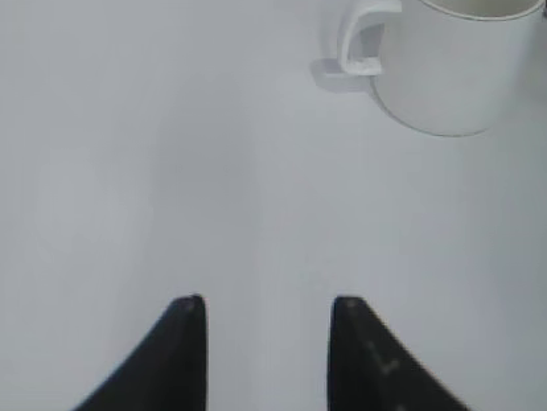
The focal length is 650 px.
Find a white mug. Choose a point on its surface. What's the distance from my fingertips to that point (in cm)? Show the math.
Where the fingertips would meet: pixel (264, 340), depth: about 12.0 cm
White mug: pixel (456, 40), depth: about 36.2 cm
Forward = object depth - fingertip depth = 36.2 - 12.0 = 24.2 cm
Right of the fingertips: about 11.1 cm
Down from the fingertips: about -10.3 cm
Straight-line distance = sqrt(forward^2 + right^2 + down^2) = sqrt(24.2^2 + 11.1^2 + (-10.3)^2) = 28.5 cm
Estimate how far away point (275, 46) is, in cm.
46.3
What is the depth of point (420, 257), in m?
0.344
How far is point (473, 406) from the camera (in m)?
0.291
